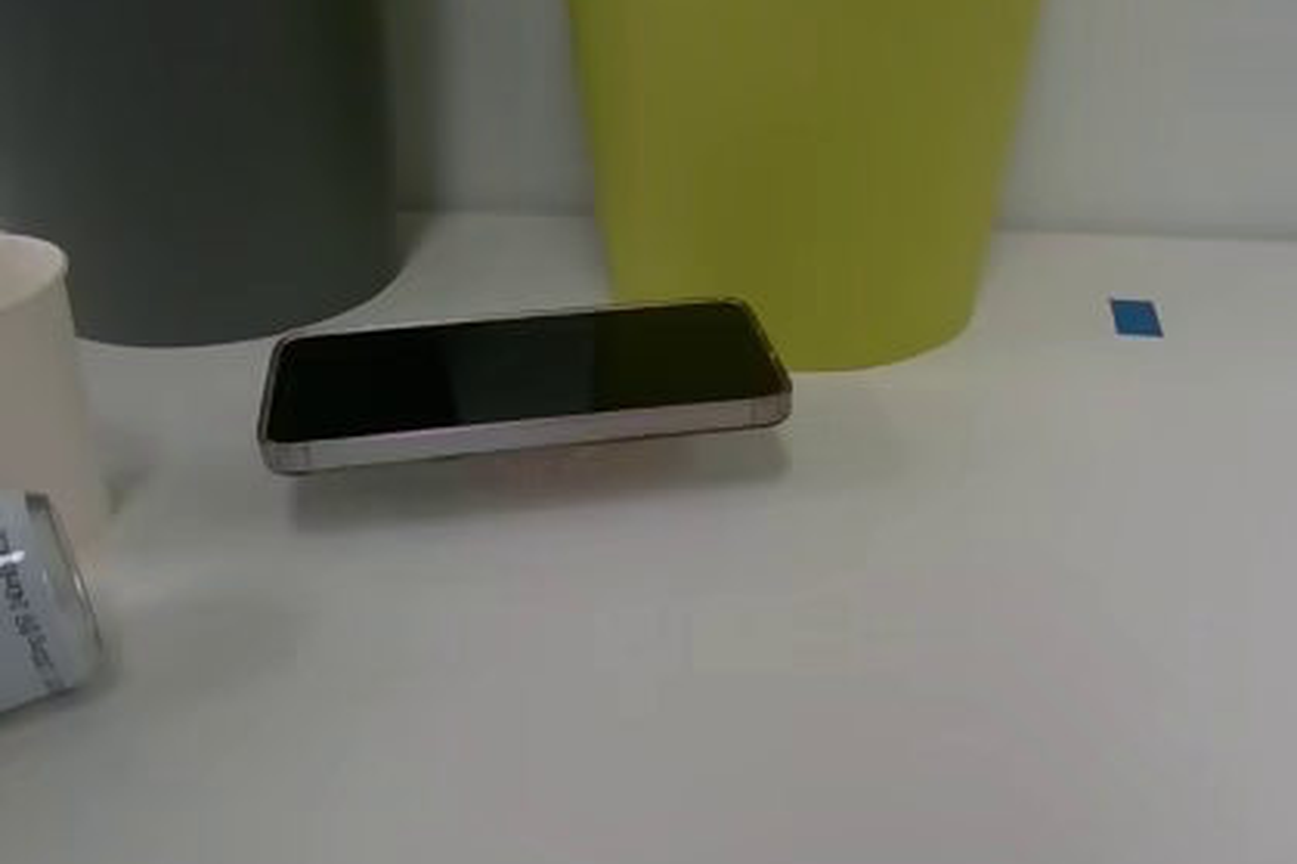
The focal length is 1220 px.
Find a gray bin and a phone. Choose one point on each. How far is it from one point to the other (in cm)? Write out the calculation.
Gray bin: at (193, 66), depth ≈ 43.5 cm
Phone: at (719, 360), depth ≈ 39.6 cm
Offset in the image plane ≈ 22.3 cm
Depth offset = 43.5 - 39.6 = 3.9 cm
Straight-line distance = sqrt(offset in the image plane^2 + depth offset^2) = sqrt(22.3^2 + 3.9^2) = 22.6 cm
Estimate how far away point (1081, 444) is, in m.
0.428
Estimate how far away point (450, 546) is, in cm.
37.6
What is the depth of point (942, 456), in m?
0.422
